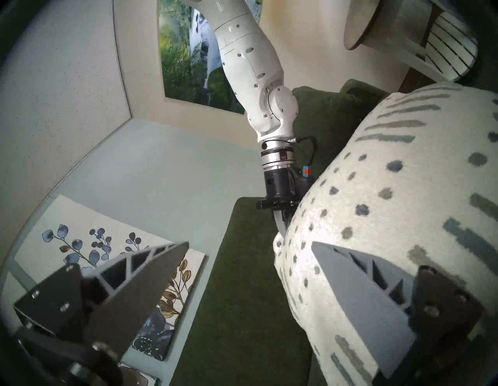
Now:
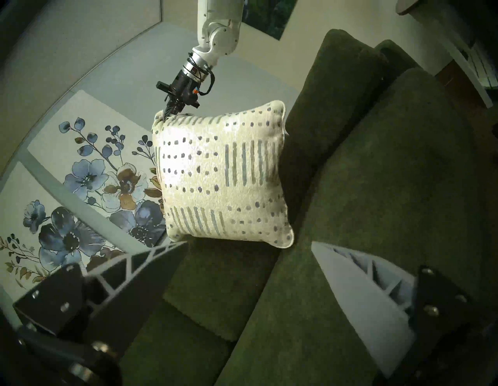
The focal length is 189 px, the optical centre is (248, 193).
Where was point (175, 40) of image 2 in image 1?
[149, 134]
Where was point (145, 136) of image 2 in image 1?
[132, 234]
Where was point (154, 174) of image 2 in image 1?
hidden
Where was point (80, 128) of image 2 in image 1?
[63, 235]
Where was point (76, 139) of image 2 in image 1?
[61, 248]
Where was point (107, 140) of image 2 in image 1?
[92, 245]
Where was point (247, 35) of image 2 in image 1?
[218, 117]
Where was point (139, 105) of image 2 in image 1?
[123, 202]
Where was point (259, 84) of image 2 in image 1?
[237, 157]
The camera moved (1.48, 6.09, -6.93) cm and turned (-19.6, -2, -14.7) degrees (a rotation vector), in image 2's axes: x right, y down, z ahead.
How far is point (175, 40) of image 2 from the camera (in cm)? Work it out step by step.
In image 1: (149, 134)
Lens distortion: too large to triangulate
Depth ≈ 160.6 cm
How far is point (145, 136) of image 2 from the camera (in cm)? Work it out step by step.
In image 1: (132, 234)
Lens distortion: too large to triangulate
Depth ≈ 122.7 cm
